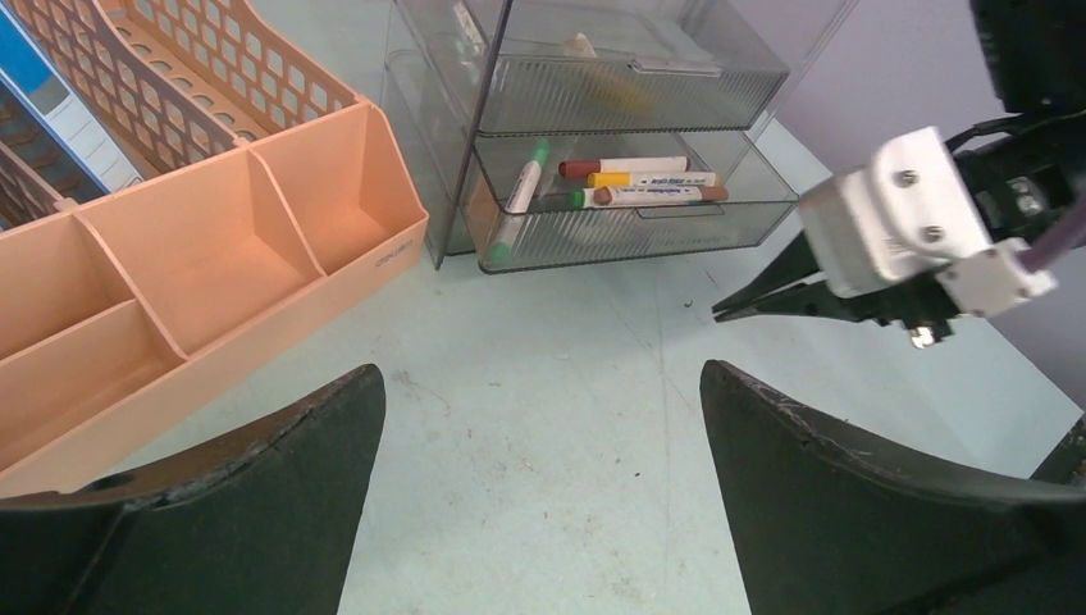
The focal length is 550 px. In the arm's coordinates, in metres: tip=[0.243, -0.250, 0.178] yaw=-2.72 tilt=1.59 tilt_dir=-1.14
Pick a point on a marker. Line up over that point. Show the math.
Marker: pixel (676, 163)
Where the gripper would land: (431, 556)
Offset right in the image ≈ 0.135 m
Offset up in the image ≈ 0.272 m
Image right, in the arm's axes = (cos(yaw), sin(yaw)) = (cos(-2.72), sin(-2.72)) = (-0.912, -0.409)
Image up, in the arm's axes = (-sin(yaw), cos(yaw)) = (0.409, -0.912)
Move = offset right × image right + offset up × image up = 0.135 × (-0.912, -0.409) + 0.272 × (0.409, -0.912) = (-0.012, -0.303) m
New position = tip + move = (0.243, -0.250) + (-0.012, -0.303) = (0.231, -0.553) m
Distance to move = √((-0.012)² + (-0.303)²) = 0.303 m
Already lined up (within 0.02 m)? 0.303 ≥ 0.02, so no
